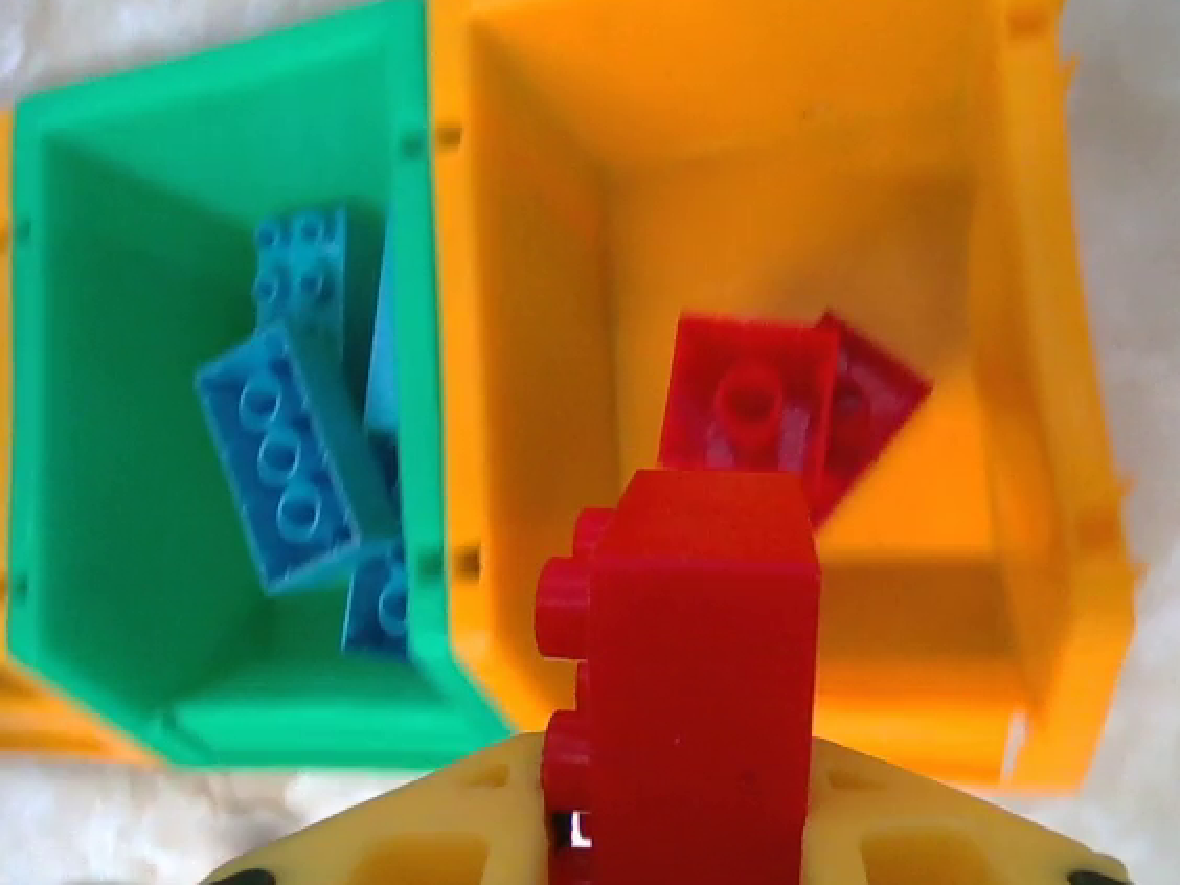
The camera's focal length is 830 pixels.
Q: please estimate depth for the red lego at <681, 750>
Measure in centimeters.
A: 6.6 cm
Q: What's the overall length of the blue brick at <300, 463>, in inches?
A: 2.7 in
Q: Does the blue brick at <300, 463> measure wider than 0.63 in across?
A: yes
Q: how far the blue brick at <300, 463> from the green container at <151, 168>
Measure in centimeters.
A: 9.1 cm
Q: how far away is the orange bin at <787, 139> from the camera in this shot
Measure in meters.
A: 0.223 m
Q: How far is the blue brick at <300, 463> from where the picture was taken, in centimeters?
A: 21.2 cm
